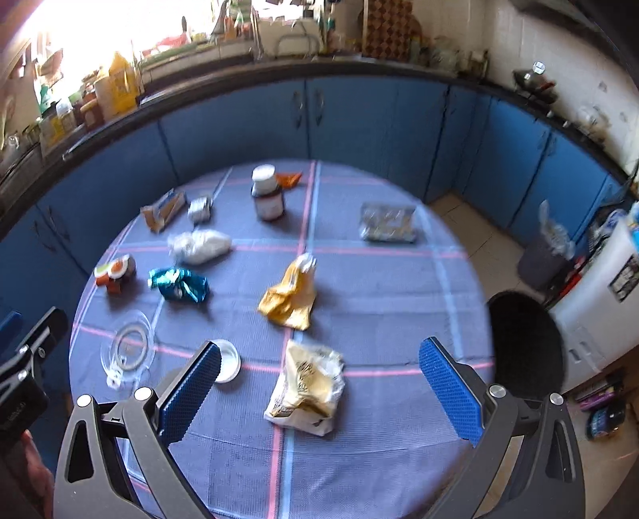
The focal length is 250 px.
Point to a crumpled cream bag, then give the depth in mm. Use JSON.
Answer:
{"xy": [308, 391], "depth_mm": 173}

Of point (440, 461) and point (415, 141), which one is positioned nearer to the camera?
point (440, 461)

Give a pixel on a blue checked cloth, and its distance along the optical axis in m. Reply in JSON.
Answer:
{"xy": [380, 319], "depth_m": 0.241}

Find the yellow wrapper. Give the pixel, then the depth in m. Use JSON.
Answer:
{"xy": [292, 296], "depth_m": 0.245}

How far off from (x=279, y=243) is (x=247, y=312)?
0.337ft

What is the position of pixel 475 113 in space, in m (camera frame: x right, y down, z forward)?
(0.877, -0.888, 0.955)

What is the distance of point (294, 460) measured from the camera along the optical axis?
0.523 feet

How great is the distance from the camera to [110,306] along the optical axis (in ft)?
0.816

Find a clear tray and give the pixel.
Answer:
[387,224]

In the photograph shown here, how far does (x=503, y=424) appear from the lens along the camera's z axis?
4.5 cm

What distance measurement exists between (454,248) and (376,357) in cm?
19.0

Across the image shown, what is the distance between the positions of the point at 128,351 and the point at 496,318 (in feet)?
1.994

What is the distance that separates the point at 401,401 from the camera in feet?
0.618

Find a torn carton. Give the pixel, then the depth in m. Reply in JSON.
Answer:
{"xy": [164, 210], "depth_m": 0.335}

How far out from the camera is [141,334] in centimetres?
22.8

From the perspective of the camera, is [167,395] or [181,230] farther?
[181,230]

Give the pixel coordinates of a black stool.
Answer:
(527, 343)

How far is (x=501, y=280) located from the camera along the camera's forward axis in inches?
39.17

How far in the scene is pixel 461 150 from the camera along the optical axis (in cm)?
114.7

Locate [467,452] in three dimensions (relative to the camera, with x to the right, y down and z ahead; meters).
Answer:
(0.136, 0.166, 0.148)

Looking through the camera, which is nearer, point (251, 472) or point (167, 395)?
point (167, 395)

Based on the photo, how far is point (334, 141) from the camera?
27.16 inches

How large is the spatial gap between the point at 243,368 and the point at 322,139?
2.184ft
